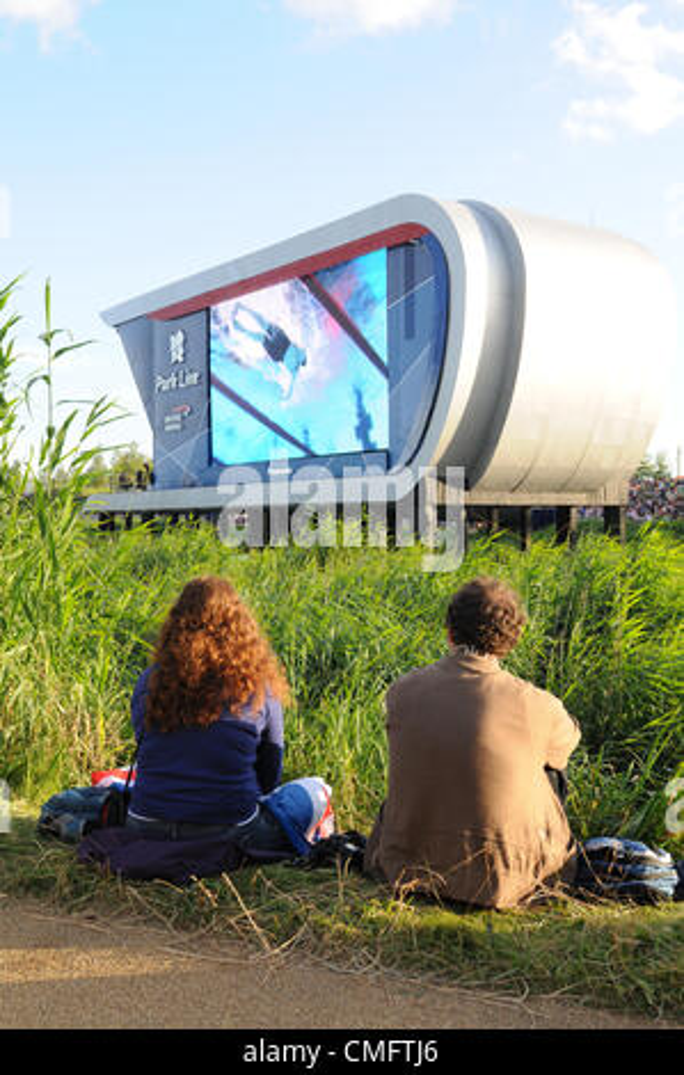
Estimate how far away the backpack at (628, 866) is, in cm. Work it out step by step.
Edge pixels: (576, 866), (683, 881)
Physical size: about 35.7 cm
Apparent size = sqrt((683 - 576)^2 + (881 - 866)^2) = 108 px
Focal length: about 1050 px
Depth = focal length * physical size / apparent size = 1050 * 35.7 / 108 = 347.1 cm
